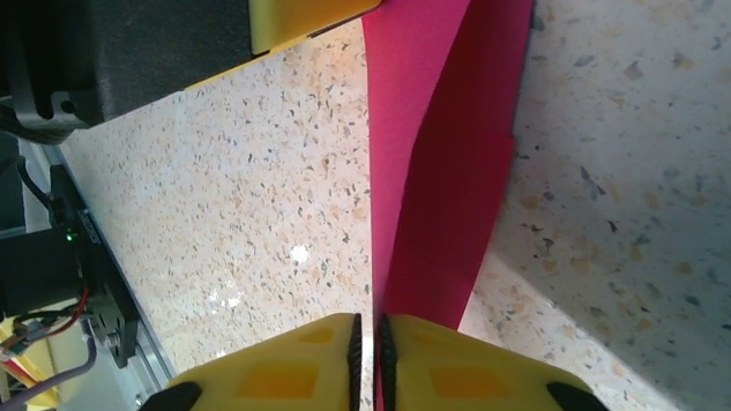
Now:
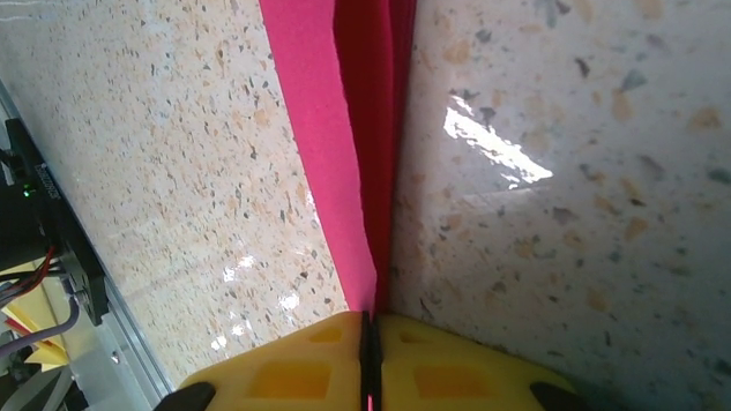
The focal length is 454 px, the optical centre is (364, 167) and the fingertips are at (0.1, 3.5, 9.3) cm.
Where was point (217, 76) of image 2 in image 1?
[320, 176]
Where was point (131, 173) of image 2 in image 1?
[202, 234]
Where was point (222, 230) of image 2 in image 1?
[300, 293]
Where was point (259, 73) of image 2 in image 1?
[362, 182]
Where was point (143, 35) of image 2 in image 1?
[246, 130]
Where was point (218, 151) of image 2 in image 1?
[309, 232]
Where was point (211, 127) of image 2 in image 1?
[305, 212]
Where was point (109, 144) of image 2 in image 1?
[180, 206]
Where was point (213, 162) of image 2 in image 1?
[301, 239]
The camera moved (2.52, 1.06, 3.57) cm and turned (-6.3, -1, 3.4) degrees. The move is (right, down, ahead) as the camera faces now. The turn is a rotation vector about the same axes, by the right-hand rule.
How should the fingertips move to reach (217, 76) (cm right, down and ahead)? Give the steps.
Match in image 1: (320, 176)
Lens distortion: small
With the camera's turn undone = (320, 176) rotated by (6.3, 1, -3.4) degrees = (327, 128)
Shift in x = 327 - 217 = 110 px
Pixels from centre = 327 - 364 = -37 px
Depth = (focal length * move right - pixels from centre * move ahead) / shift = (454 * 2.52 - (-37) * 3.57) / 110 = (1144.08 - (-132.09)) / 110 = 1276.17 / 110 = 11.6 cm
Right of the camera = (x - centre x) * depth / focal length = (217 - 364) * 11.6 / 454 = -3.8 cm
Down from the camera = (y - centre y) * depth / focal length = (76 - 167) * 11.6 / 454 = -2.3 cm
Offset = (right, down, depth) - fingertips = (-3.8, -2.3, 11.6) - (0.1, 3.5, 9.3) = (-3.9, -5.8, 2.3) cm
Would the fingertips close on that exact spot? no
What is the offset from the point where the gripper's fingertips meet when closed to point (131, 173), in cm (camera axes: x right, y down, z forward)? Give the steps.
Match in image 1: (202, 234)
Lens distortion: small
With the camera's turn undone = (202, 234) rotated by (6.3, 1, -3.4) degrees = (215, 192)
Shift in x = 215 - 131 = 84 px
Pixels from centre = 215 - 364 = -149 px
Depth = (focal length * move right - pixels from centre * move ahead) / shift = (454 * 2.52 - (-149) * 3.57) / 84 = (1144.08 - (-531.93)) / 84 = 1676.01 / 84 = 20.0 cm
Right of the camera = (x - centre x) * depth / focal length = (131 - 364) * 20.0 / 454 = -10.3 cm
Down from the camera = (y - centre y) * depth / focal length = (173 - 167) * 20.0 / 454 = 0.3 cm
Offset = (right, down, depth) - fingertips = (-10.3, 0.3, 20.0) - (0.1, 3.5, 9.3) = (-10.4, -3.2, 10.7) cm
Would the fingertips close on that exact spot? no
